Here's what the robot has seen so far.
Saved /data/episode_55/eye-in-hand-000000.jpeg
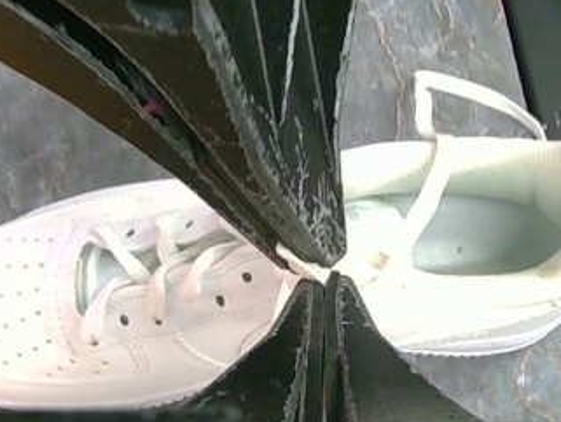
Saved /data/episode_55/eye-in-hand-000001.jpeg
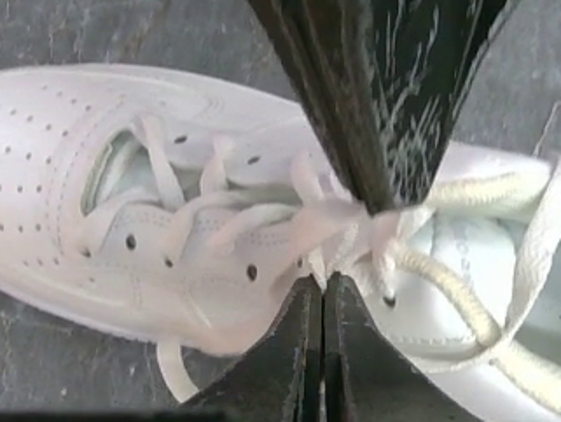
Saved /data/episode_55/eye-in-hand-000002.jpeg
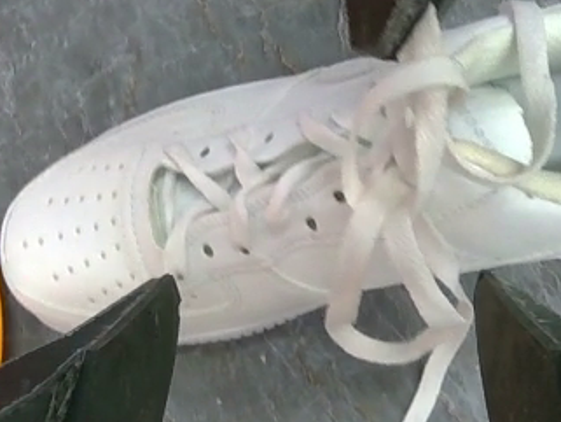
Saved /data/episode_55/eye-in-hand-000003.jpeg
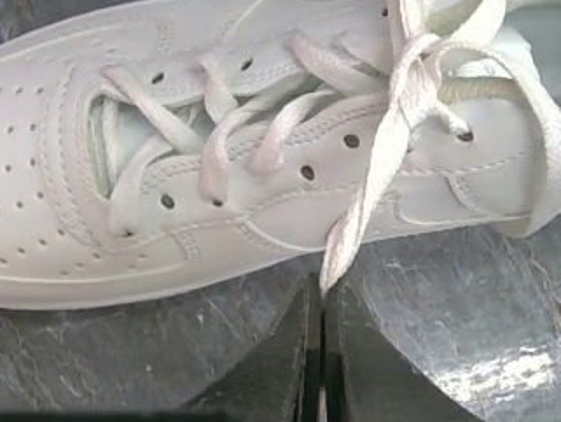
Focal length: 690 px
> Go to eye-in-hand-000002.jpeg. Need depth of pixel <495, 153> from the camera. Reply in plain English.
Maybe 17.1 cm.
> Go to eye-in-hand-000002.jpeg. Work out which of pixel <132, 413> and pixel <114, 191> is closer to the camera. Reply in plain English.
The closer one is pixel <132, 413>.
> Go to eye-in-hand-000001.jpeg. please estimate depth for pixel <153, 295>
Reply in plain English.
Maybe 20.2 cm.
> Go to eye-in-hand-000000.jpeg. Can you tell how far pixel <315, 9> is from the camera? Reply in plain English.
I'd say 14.0 cm.
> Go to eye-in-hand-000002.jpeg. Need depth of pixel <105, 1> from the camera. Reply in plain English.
I'd say 33.1 cm.
